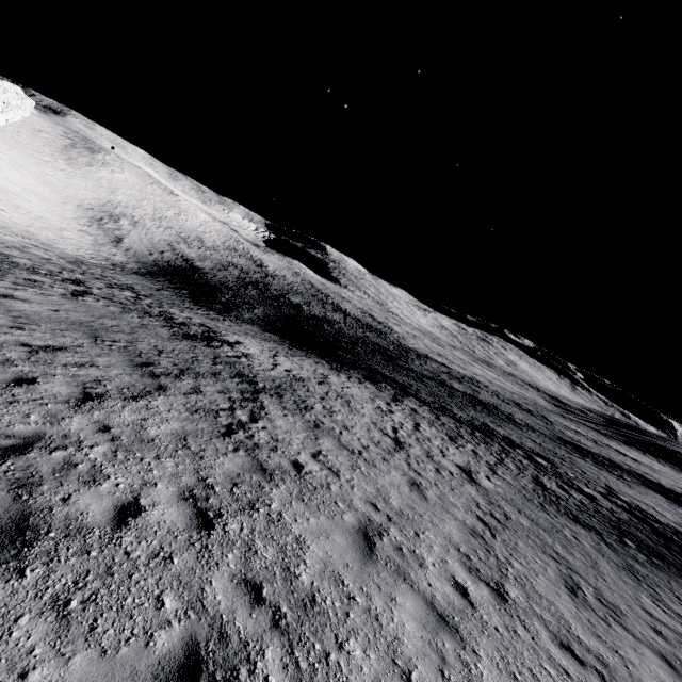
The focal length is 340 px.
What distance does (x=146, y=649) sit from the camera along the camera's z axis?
10.4 ft

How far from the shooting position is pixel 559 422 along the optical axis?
53656 mm

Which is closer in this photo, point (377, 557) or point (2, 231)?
point (377, 557)

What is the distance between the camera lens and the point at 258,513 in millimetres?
5848

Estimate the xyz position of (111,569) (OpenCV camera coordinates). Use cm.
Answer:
(-254, 253, 377)

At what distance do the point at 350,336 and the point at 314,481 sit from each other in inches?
2215

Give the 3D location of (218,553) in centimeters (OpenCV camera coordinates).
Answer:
(-166, 289, 463)

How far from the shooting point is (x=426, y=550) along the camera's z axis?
708 centimetres

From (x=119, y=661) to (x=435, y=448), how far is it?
14661 mm

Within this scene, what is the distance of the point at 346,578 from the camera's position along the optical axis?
5254mm

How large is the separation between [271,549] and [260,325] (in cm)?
4648

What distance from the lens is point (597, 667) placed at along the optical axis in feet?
19.2

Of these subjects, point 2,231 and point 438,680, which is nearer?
point 438,680

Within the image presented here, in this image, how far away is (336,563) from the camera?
547 centimetres

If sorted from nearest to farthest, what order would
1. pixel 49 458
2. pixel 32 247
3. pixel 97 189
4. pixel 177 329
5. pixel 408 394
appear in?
pixel 49 458 → pixel 177 329 → pixel 408 394 → pixel 32 247 → pixel 97 189

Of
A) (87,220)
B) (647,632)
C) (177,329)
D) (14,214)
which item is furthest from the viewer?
(87,220)

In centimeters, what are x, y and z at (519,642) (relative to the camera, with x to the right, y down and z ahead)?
(294, 496, 562)

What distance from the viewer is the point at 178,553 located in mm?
4348

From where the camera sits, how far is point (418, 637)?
4754 mm

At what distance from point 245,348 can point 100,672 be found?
2033 centimetres

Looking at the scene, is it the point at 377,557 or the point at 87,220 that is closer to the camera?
the point at 377,557

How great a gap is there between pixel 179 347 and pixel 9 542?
11.8 m

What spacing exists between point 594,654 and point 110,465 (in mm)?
9043
